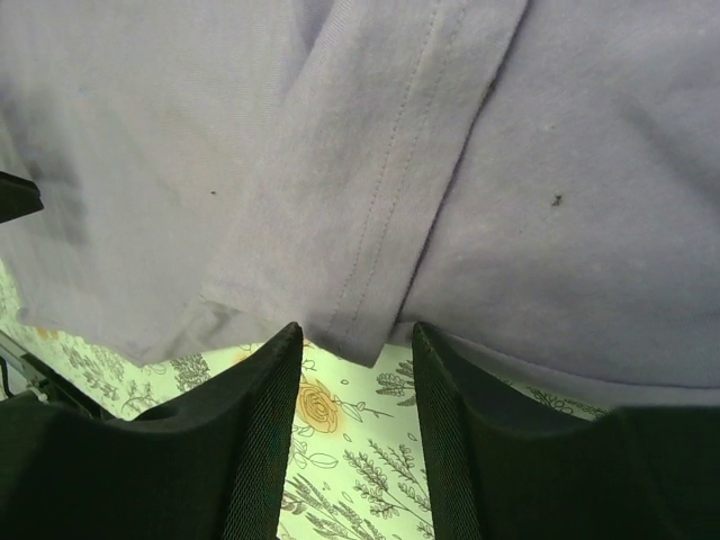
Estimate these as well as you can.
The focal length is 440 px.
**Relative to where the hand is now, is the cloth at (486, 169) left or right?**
right

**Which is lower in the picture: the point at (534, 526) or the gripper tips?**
the point at (534, 526)

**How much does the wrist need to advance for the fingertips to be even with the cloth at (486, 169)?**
~0.022 m

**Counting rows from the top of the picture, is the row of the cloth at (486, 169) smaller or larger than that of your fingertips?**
smaller

